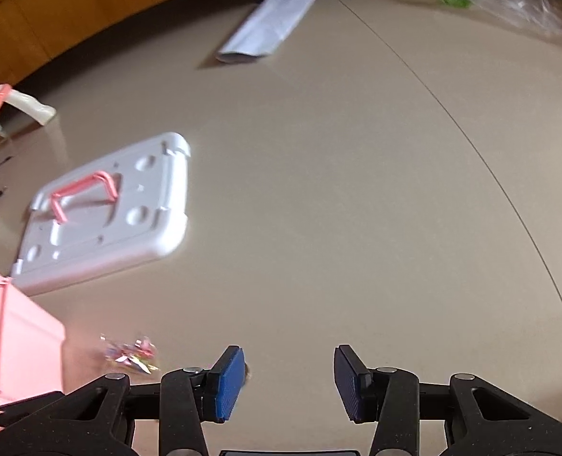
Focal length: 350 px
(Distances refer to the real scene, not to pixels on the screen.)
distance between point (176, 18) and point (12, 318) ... 888 millimetres
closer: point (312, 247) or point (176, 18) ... point (312, 247)
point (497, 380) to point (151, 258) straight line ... 354 millimetres
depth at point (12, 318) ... 260 millimetres
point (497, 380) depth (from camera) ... 228 millimetres
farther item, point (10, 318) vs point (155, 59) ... point (155, 59)
